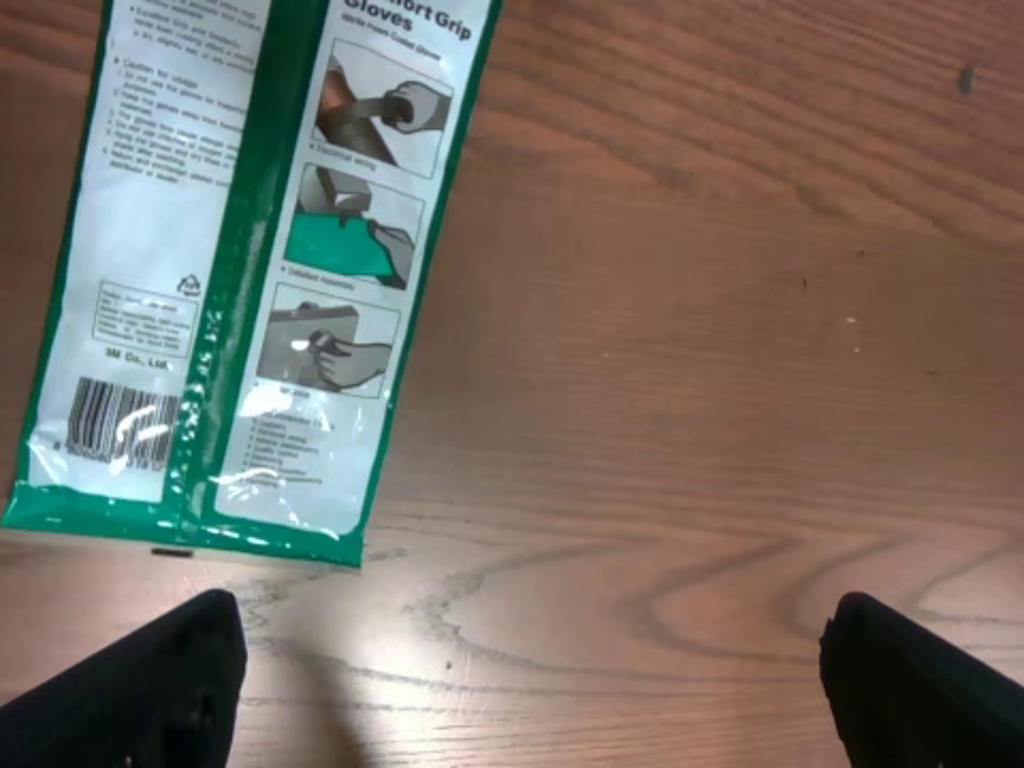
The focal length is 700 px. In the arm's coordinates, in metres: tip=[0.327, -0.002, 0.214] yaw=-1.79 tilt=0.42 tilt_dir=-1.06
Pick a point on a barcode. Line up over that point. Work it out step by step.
Barcode: pixel (122, 419)
Where the gripper would land: (368, 379)
Gap right in the image ≈ -0.094 m
Gap up in the image ≈ -0.011 m
Image right, in the arm's axes = (cos(yaw), sin(yaw)) = (cos(-1.79), sin(-1.79)) = (-0.217, -0.976)
Image up, in the arm's axes = (-sin(yaw), cos(yaw)) = (0.976, -0.217)
Move = gap right * image right + gap up * image up = -0.094 * (-0.217, -0.976) + (-0.011) * (0.976, -0.217) = (0.010, 0.094) m
Target = tip + move = (0.327, -0.002) + (0.010, 0.094) = (0.337, 0.092) m
Distance to move = sqrt(0.010^2 + 0.094^2) = 0.095 m
Lined up already (within 0.02 m)? 0.095 >= 0.02, so no
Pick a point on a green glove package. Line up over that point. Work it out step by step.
Green glove package: pixel (278, 114)
Where the gripper would land: (368, 379)
Gap right in the image ≈ -0.031 m
Gap up in the image ≈ 0.105 m
Image right, in the arm's axes = (cos(yaw), sin(yaw)) = (cos(-1.79), sin(-1.79)) = (-0.217, -0.976)
Image up, in the arm's axes = (-sin(yaw), cos(yaw)) = (0.976, -0.217)
Move = gap right * image right + gap up * image up = -0.031 * (-0.217, -0.976) + 0.105 * (0.976, -0.217) = (0.109, 0.007) m
Target = tip + move = (0.327, -0.002) + (0.109, 0.007) = (0.436, 0.005) m
Distance to move = sqrt(0.109^2 + 0.007^2) = 0.109 m
Lined up already (within 0.02 m)? 0.109 >= 0.02, so no
